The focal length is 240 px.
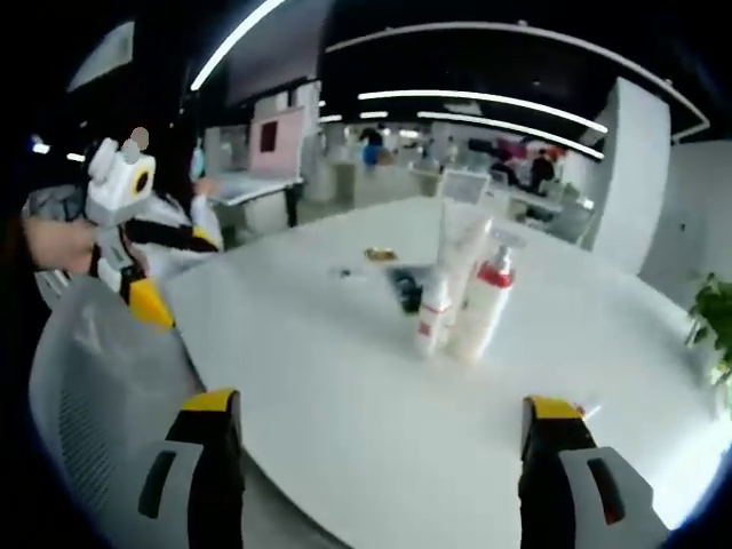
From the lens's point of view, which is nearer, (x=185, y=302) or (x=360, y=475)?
(x=360, y=475)

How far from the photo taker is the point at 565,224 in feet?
5.252

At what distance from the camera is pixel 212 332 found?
0.978 feet

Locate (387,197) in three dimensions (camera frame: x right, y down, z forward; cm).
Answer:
(7.3, -111.0, 288.6)

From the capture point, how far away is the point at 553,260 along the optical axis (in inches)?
24.92

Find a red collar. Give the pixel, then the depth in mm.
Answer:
(496, 276), 228 mm

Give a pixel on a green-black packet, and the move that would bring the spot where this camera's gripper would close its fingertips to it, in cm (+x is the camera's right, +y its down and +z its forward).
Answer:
(406, 286), offset (3.4, -5.5, 30.5)

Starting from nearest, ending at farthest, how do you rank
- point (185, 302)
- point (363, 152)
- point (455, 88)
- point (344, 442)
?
1. point (344, 442)
2. point (185, 302)
3. point (363, 152)
4. point (455, 88)

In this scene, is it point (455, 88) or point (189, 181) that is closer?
point (189, 181)

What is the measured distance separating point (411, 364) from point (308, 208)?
3.603 metres

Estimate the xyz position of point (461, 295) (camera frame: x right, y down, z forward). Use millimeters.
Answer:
(94, 11, 274)

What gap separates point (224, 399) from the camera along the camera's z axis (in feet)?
0.267

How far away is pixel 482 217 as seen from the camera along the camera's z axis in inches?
8.90

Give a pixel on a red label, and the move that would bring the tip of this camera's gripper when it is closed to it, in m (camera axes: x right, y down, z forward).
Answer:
(424,329), offset (0.038, -0.006, 0.139)

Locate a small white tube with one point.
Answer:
(589,410)

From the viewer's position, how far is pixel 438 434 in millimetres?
207

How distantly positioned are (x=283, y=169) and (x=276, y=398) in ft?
2.293

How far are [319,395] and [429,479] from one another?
0.476 ft

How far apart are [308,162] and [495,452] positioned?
4.196m

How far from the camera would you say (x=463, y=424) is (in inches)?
8.47

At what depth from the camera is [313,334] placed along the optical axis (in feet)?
1.051

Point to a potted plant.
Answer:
(715,320)

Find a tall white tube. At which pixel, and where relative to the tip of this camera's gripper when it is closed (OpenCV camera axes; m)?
(459, 254), offset (0.074, -0.090, 0.126)
